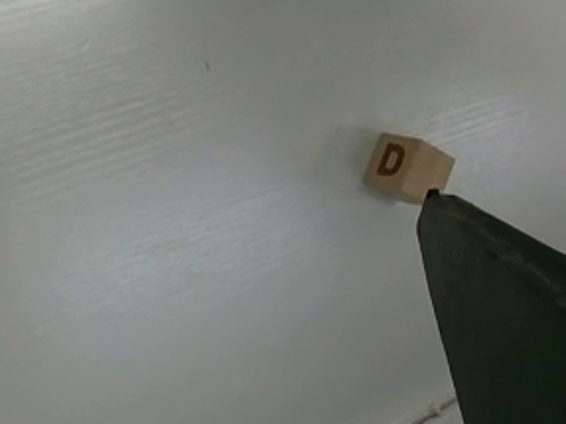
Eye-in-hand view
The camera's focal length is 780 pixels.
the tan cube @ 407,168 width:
4.1 centimetres
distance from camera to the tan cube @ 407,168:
39.8 centimetres
